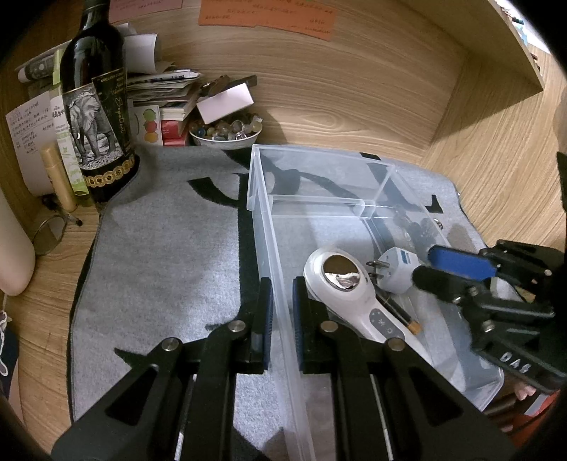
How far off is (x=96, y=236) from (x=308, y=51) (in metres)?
0.39

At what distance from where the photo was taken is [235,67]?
0.27 meters

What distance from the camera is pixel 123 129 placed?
6.09 inches

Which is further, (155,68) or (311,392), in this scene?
(155,68)

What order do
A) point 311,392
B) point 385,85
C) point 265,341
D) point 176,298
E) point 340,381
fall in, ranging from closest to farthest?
point 340,381, point 265,341, point 311,392, point 176,298, point 385,85

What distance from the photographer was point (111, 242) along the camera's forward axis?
0.545 ft

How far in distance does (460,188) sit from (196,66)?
1.796 ft

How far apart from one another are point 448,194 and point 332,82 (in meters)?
0.32

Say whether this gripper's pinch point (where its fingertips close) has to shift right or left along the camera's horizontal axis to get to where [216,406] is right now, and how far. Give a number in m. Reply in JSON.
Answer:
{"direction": "left", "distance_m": 0.017}

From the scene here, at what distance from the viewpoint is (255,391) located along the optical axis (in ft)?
0.39

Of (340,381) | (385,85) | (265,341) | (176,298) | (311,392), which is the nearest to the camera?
(340,381)

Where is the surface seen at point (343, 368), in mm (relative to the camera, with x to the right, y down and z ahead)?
(19, 43, 56)

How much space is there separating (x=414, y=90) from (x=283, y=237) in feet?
1.34

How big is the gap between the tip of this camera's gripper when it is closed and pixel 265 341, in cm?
5.9

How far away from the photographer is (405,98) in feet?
1.09

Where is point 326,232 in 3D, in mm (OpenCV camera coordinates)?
(46, 3, 233)

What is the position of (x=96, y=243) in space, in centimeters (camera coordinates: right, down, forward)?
(-19.0, 1.4, 16.0)

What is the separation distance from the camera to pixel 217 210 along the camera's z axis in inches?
8.74

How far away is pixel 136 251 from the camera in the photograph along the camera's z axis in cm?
17.0

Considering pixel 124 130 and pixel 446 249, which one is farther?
pixel 124 130

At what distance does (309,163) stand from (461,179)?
1.254ft

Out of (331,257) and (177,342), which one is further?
(331,257)

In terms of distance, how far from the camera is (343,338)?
6.9cm

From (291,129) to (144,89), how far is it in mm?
261

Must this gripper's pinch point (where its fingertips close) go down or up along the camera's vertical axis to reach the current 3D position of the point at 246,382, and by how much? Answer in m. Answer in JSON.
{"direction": "down", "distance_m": 0.071}

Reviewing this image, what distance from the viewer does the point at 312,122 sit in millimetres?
360

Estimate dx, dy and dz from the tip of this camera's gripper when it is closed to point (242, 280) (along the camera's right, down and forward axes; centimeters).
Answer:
(-3.5, 0.8, 4.6)
